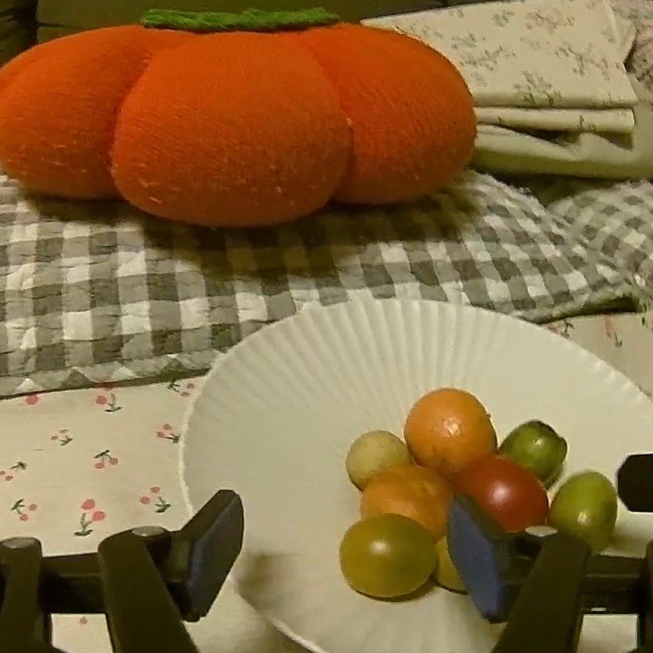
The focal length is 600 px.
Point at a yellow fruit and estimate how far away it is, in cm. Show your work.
Position in the image: (377, 449)
Opposite edges: (346, 470), (402, 440)
Apparent span = √((402 − 346)² + (470 − 440)²) = 64 px
Physical span ≈ 2.6 cm
Distance from the camera = focal length × physical span / apparent span = 600 × 2.6 / 64 = 24.4 cm
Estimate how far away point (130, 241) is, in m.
0.308
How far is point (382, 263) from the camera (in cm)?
34.8
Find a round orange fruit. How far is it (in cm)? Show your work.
Position in the image: (448, 431)
Opposite edges: (410, 452), (485, 409)
Apparent span = √((485 − 410)² + (452 − 409)²) = 86 px
Physical span ≈ 3.6 cm
Distance from the camera = focal length × physical span / apparent span = 600 × 3.6 / 86 = 25.1 cm
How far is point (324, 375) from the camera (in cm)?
27.4
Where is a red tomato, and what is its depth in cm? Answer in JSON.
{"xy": [505, 489], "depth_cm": 21.4}
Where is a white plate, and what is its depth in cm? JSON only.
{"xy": [280, 409], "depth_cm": 25.1}
